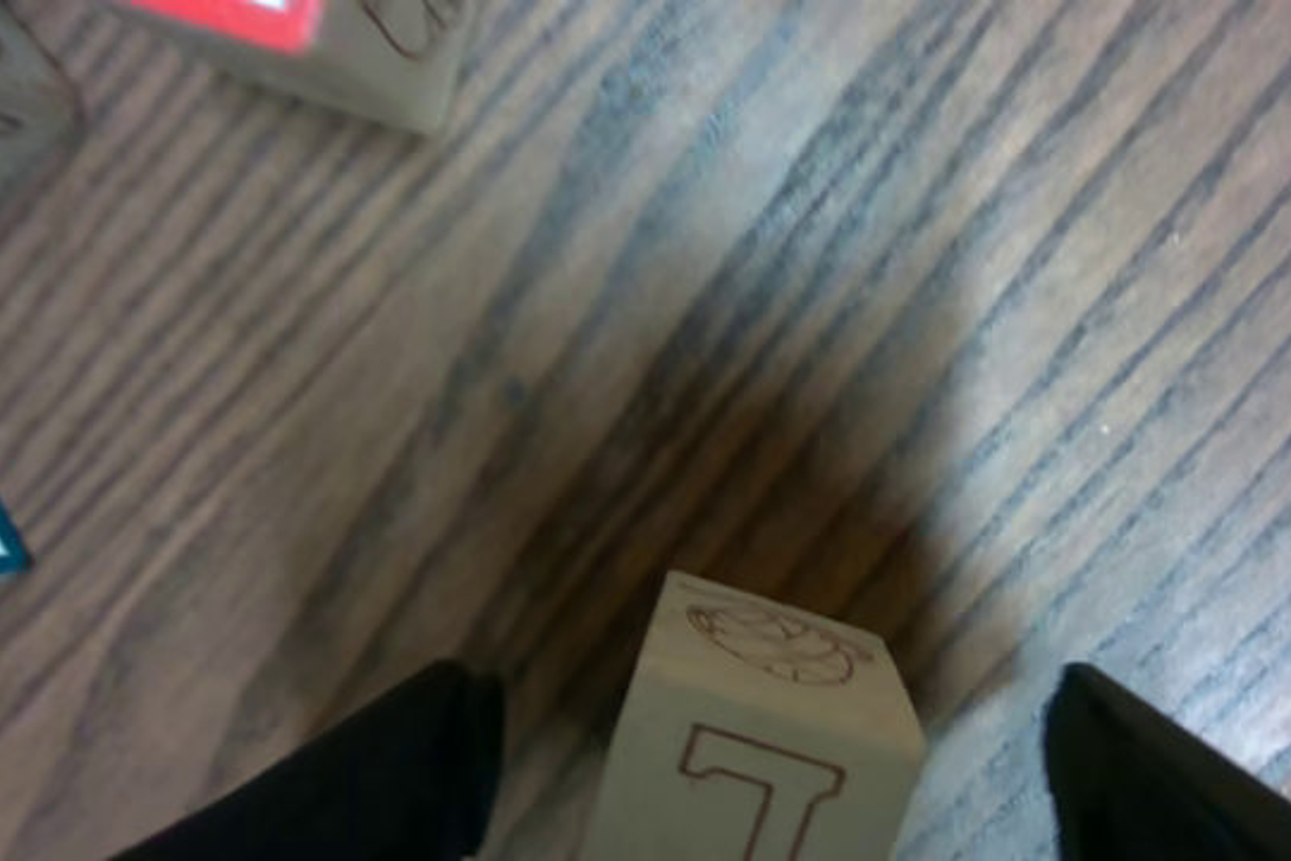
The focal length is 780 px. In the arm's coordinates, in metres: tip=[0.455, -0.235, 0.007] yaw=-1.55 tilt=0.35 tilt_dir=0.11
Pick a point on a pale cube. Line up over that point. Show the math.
Pale cube: pixel (756, 697)
Spot straight below the gripper: (738, 706)
Offset right in the picture: about 0.003 m
Offset up in the picture: about 0.009 m
Picture right, in the arm's axes = (cos(yaw), sin(yaw)) = (cos(-1.55), sin(-1.55)) = (0.021, -1.000)
Picture up, in the arm's axes = (-sin(yaw), cos(yaw)) = (1.000, 0.021)
Move = offset right * picture right + offset up * picture up = 0.003 * (0.021, -1.000) + 0.009 * (1.000, 0.021) = (0.009, -0.003) m
New position = tip + move = (0.455, -0.235) + (0.009, -0.003) = (0.464, -0.238) m
Length of the move = sqrt(0.009^2 + (-0.003)^2) = 0.009 m
Lined up before the move (within 0.02 m)? 0.009 < 0.02, so yes
